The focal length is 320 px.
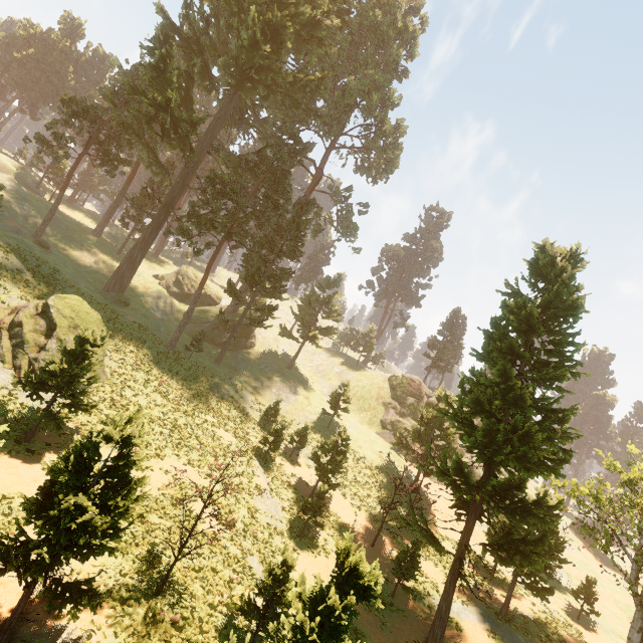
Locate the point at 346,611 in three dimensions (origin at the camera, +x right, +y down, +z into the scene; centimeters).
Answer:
(52, 615, 682)

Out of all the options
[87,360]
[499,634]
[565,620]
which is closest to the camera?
[87,360]

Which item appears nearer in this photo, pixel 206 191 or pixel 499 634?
pixel 499 634

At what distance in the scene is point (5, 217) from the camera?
34.4m

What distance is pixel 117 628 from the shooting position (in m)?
9.47

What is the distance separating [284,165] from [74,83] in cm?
6079

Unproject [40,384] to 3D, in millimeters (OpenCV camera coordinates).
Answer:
(-13054, 2919, 14945)

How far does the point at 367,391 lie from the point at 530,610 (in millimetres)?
31770

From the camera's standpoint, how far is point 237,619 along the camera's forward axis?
1229 centimetres

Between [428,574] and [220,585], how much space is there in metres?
17.2

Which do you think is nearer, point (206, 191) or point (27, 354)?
point (27, 354)

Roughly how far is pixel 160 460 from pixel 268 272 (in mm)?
26476

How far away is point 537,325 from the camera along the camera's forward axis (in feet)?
59.6

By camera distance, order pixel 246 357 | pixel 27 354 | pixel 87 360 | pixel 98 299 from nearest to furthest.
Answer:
pixel 87 360, pixel 27 354, pixel 98 299, pixel 246 357

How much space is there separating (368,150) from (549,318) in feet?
130

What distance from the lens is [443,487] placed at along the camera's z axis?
41.8 meters

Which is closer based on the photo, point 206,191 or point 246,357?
point 206,191

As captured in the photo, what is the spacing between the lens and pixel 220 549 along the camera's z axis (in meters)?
15.5

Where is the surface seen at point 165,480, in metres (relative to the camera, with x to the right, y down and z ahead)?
(-8.86, 9.03, 18.23)

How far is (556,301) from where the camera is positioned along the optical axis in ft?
60.6

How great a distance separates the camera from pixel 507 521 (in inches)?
896

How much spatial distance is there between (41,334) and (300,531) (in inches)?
808

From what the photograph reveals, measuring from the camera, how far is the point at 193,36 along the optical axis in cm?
3650
